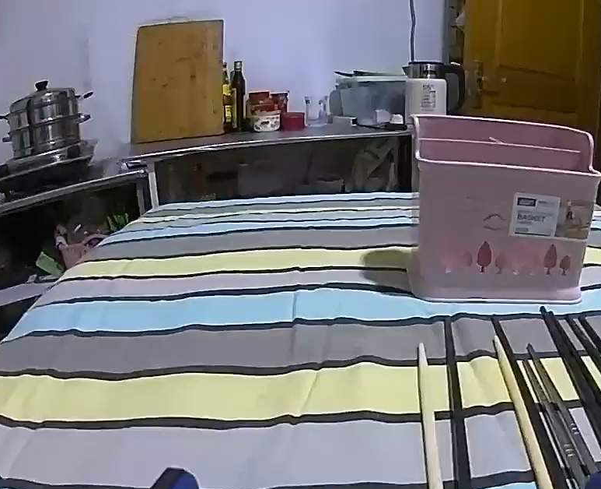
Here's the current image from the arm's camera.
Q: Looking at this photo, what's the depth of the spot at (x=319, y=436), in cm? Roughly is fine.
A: about 23 cm
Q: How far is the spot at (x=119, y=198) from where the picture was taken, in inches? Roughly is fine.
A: about 52 in
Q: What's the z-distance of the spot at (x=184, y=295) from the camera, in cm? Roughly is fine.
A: about 39 cm
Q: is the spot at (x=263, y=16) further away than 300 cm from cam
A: no
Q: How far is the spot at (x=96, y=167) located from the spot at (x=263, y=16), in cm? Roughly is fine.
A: about 85 cm
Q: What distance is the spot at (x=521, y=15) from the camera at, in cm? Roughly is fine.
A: about 163 cm
